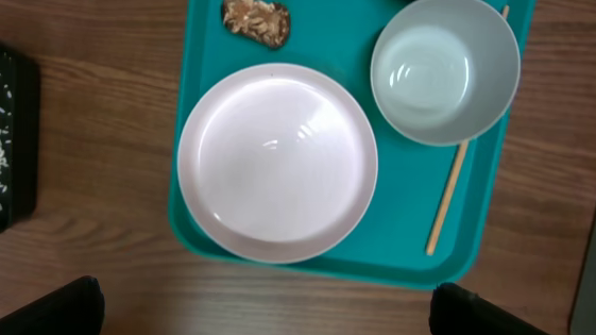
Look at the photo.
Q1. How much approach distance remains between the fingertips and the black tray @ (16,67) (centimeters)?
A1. 25 cm

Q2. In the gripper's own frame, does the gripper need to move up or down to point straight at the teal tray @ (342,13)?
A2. up

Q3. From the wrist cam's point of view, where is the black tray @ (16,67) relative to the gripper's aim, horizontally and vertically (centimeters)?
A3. left: 23 cm and up: 2 cm

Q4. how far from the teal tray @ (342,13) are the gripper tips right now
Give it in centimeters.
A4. 30 cm

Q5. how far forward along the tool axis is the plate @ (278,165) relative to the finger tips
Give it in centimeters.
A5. 24 cm

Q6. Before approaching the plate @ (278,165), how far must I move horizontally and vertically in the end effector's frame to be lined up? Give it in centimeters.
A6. right: 1 cm and down: 7 cm

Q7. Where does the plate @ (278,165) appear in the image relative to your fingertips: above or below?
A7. above

